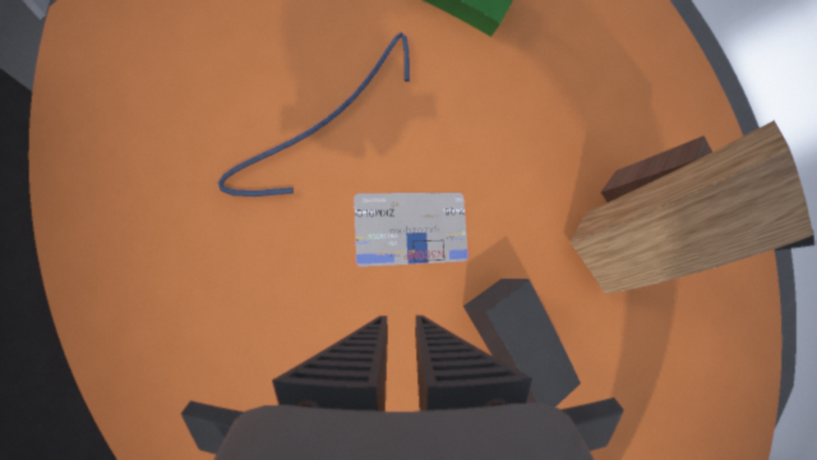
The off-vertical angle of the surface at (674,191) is 0 degrees.
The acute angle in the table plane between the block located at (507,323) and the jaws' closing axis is 59 degrees.
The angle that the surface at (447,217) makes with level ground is 0 degrees.
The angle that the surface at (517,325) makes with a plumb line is 90 degrees.
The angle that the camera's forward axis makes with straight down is 13 degrees.
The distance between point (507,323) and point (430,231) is 0.090 m.
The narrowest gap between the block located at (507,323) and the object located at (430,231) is 0.029 m.
